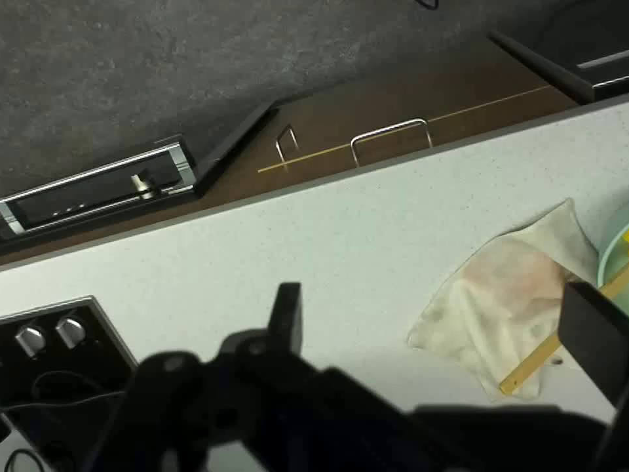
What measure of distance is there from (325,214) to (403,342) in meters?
0.222

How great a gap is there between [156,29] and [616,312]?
1.554 m

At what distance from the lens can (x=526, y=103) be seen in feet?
2.048

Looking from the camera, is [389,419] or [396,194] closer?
[389,419]

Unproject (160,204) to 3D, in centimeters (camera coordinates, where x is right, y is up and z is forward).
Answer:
(-23.6, 4.8, 74.8)

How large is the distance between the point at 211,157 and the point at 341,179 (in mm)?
417

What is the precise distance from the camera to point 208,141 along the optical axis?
1.637 meters

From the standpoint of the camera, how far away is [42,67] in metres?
1.567

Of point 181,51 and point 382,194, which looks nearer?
point 382,194

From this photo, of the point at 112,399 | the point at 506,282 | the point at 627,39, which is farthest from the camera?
the point at 112,399

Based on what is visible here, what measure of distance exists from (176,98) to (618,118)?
1.355m

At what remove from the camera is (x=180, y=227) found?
637 mm

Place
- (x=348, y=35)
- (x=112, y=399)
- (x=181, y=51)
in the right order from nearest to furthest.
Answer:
(x=112, y=399) < (x=348, y=35) < (x=181, y=51)

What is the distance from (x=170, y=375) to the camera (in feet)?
0.345

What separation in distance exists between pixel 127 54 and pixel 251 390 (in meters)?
1.612

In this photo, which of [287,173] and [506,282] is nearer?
[506,282]

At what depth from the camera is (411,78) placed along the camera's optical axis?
1057 millimetres

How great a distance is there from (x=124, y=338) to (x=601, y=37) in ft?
2.798

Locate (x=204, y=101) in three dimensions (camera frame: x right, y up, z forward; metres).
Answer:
(-0.350, 0.431, 1.554)

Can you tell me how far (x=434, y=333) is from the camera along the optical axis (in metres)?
0.642

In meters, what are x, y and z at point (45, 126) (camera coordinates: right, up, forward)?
(-0.922, 0.375, 1.694)

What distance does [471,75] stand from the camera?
0.887 meters

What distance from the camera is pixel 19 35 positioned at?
151.1cm
